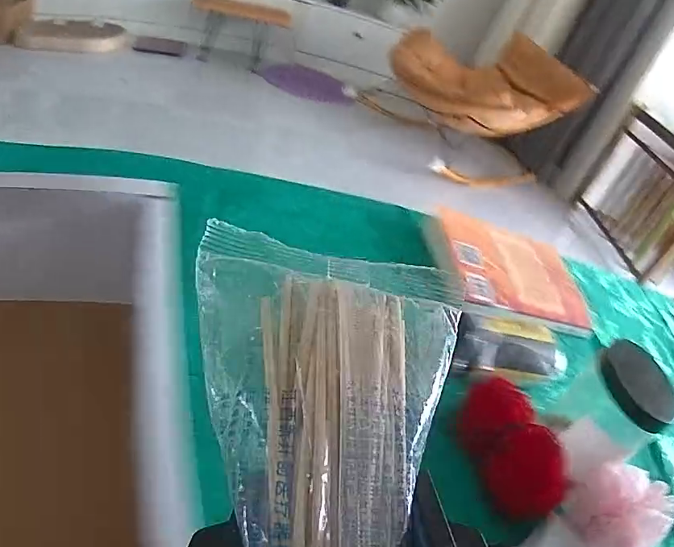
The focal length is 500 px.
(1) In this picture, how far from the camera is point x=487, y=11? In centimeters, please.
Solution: 259.7 cm
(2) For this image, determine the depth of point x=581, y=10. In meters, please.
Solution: 2.271 m
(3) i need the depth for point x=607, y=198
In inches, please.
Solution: 93.1 in
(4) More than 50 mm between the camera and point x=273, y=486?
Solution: yep
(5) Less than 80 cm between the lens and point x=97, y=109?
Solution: nope
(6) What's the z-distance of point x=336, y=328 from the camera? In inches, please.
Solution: 4.3 in
